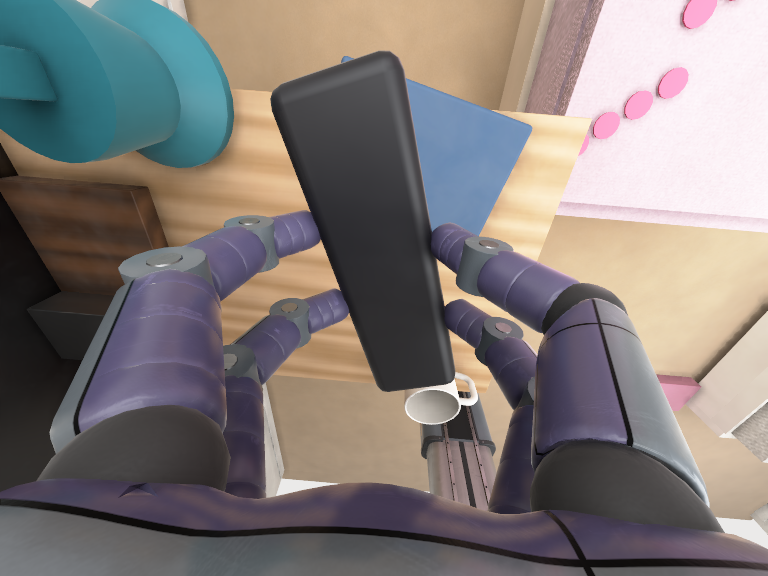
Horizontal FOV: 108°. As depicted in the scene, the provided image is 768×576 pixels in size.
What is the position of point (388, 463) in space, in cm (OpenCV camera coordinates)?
(4.7, 183.1, 290.7)

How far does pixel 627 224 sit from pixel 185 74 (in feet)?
6.557

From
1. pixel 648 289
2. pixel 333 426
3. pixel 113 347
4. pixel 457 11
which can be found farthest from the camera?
pixel 333 426

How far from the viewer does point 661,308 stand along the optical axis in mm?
1803

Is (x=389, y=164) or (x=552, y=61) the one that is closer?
(x=389, y=164)

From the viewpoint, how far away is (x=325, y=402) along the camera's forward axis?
245.0cm

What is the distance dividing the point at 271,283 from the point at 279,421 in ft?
8.643

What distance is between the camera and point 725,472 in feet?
8.858

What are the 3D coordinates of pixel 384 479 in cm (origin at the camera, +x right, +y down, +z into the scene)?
(0.6, 211.5, 307.9)

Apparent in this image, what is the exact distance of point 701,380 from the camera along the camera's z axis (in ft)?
6.633

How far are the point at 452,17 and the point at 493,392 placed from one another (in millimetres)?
2354

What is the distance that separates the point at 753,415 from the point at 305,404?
122.73 inches

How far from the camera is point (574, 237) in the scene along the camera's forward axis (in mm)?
1592

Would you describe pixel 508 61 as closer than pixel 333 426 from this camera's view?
Yes

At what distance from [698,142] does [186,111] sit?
1.299 metres

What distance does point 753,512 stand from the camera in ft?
10.039

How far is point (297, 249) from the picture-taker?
0.131 metres

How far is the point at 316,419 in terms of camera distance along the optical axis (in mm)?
2581

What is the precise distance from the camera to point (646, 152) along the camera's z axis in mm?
857

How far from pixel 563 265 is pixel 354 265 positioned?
6.228ft

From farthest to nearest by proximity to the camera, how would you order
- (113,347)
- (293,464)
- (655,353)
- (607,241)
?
1. (293,464)
2. (655,353)
3. (607,241)
4. (113,347)

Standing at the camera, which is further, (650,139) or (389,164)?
(650,139)

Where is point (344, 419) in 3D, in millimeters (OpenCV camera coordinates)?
(-363, 1208, 2561)
